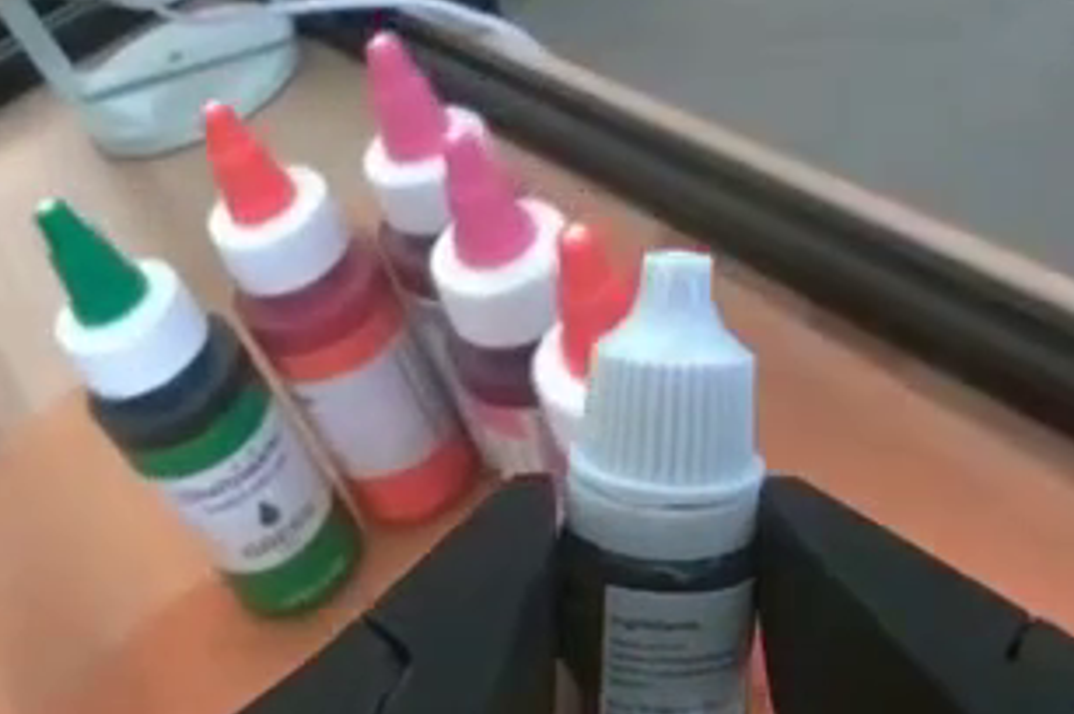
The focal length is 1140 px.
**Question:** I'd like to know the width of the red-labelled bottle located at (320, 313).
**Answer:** Something like 3.1 cm.

